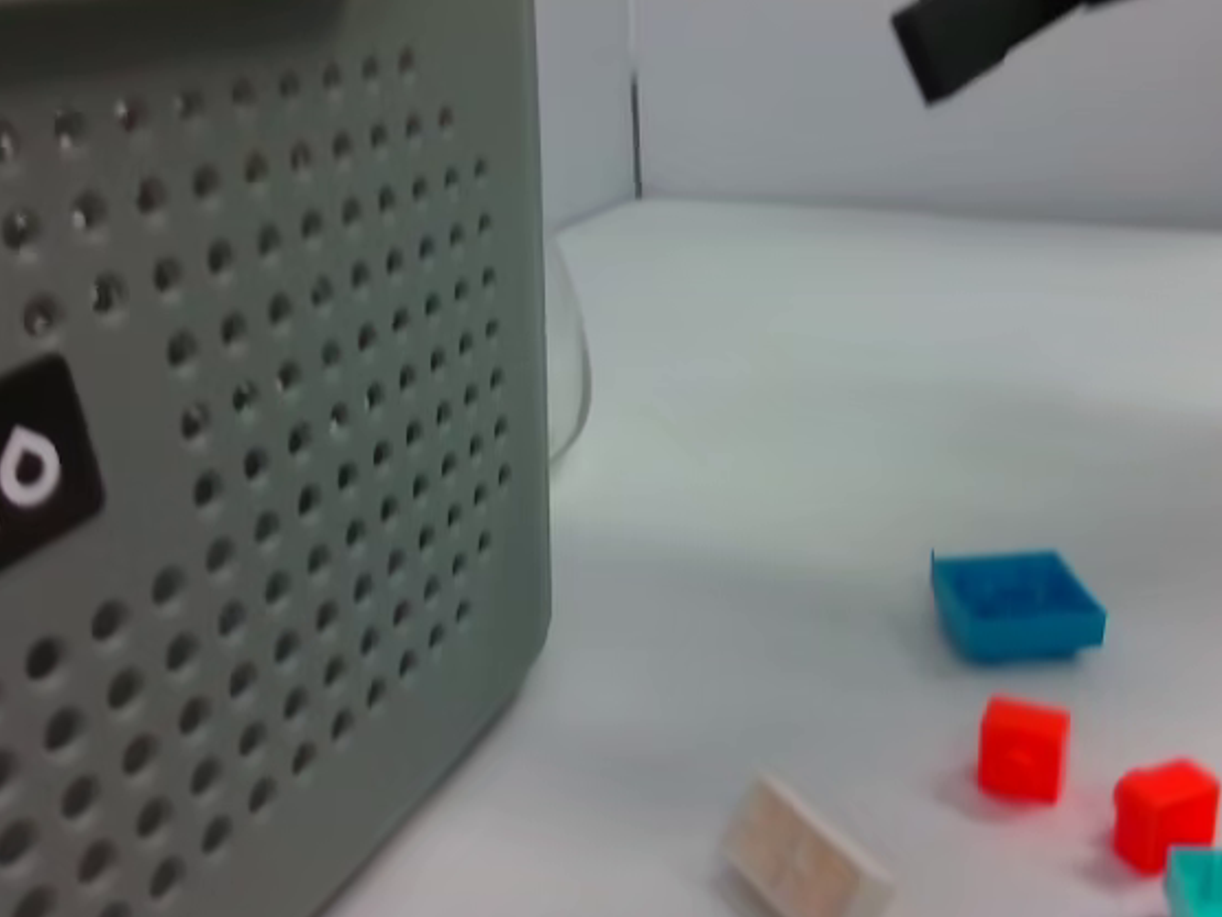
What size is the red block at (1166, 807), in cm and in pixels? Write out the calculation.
Physical span ≈ 1.9 cm
Edge pixels: (1164, 870), (1169, 765)
Span in the image = √((1169 − 1164)² + (870 − 765)²) = 105 px
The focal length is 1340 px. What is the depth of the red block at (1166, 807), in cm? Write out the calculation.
Distance from the camera = focal length × physical span / span in the image = 1340 × 1.9 / 105 = 24.2 cm
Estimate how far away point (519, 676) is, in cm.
29.3
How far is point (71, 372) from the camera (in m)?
0.166
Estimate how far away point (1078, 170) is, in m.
0.730
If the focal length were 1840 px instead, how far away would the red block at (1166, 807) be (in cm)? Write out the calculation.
Distance from the camera = focal length × physical span / span in the image = 1840 × 1.9 / 105 = 33.3 cm
